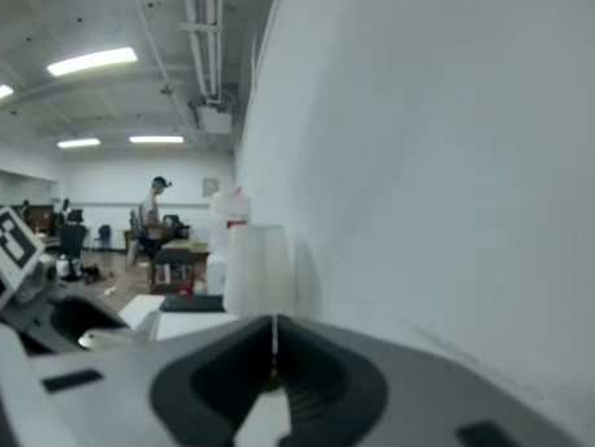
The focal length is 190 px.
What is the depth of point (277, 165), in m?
0.612
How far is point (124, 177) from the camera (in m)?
4.696
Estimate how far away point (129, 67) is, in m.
2.076
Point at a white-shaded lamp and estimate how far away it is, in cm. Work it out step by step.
Position in the image: (259, 264)
Edges: (227, 270), (292, 270)
Span in the image = 292 − 227 = 65 px
Real span ≈ 13.0 cm
Distance from the camera = focal length × real span / span in the image = 190 × 13.0 / 65 = 38.0 cm
